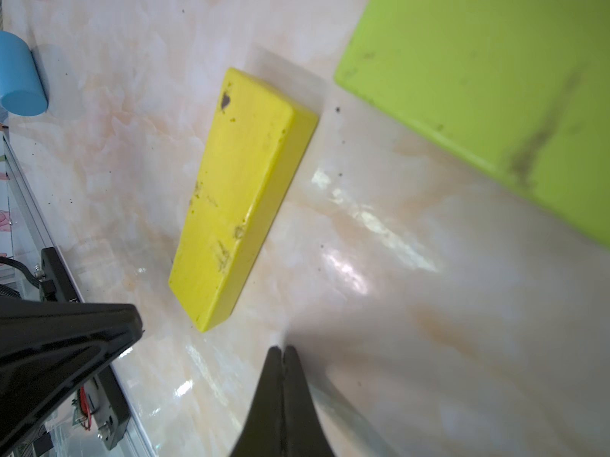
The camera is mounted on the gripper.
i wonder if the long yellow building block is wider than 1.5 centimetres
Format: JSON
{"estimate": true}
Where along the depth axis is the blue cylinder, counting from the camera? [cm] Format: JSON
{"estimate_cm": 20.6}
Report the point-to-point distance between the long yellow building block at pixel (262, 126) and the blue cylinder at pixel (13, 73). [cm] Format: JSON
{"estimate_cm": 26.9}
